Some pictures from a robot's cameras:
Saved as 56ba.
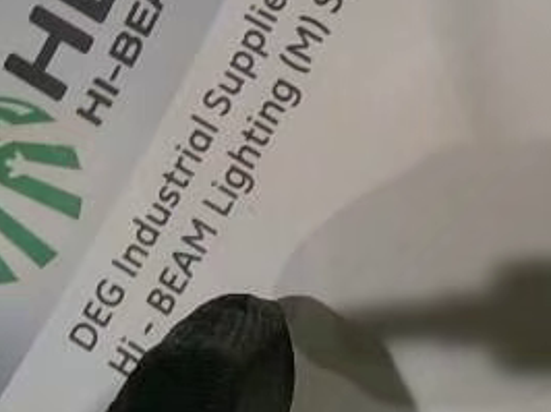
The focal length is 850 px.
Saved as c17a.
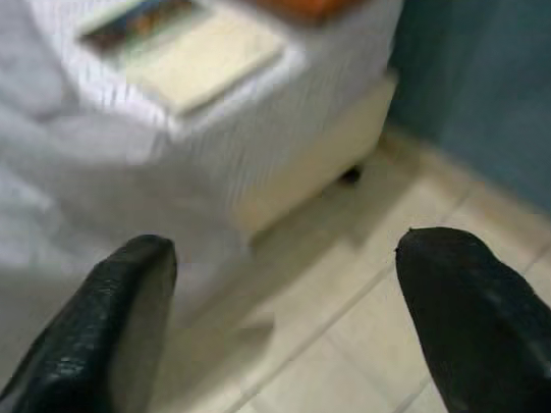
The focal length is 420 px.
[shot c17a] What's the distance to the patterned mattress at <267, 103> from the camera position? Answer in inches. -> 24.1
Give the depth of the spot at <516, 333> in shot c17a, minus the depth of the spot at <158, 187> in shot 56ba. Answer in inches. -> -2.1
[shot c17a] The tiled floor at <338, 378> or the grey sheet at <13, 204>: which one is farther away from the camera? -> tiled floor
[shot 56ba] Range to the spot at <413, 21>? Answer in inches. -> 4.0
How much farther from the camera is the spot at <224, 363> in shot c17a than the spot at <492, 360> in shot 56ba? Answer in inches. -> 27.0
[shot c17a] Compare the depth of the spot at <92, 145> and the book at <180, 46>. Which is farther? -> book at <180, 46>
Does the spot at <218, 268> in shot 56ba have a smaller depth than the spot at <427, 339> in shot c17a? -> No
